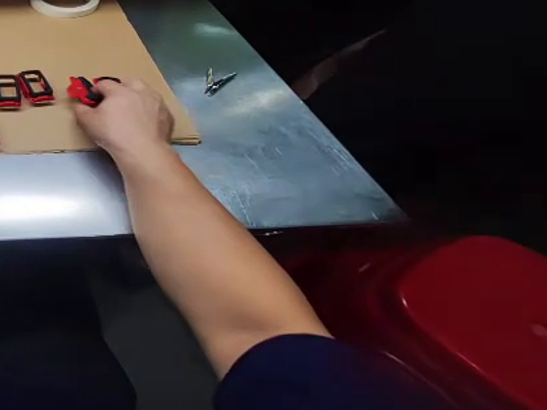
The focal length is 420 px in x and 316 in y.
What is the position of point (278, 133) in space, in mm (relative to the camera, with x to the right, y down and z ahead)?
(20, -104, 596)

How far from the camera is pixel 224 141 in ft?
1.833

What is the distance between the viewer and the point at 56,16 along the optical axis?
1.831 ft

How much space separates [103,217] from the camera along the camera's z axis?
1.446ft

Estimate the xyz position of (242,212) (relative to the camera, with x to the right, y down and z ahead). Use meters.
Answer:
(-0.019, 0.015, 0.515)

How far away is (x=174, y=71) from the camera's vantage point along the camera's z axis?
1.936 ft

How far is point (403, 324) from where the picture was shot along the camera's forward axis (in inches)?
34.84

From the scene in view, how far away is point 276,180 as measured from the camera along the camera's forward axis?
55.5cm

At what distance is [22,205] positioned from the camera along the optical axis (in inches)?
15.57

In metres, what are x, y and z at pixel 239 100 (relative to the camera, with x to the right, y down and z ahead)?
(-0.014, -0.162, 0.602)

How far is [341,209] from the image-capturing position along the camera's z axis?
0.568m

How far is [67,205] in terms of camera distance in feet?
1.382
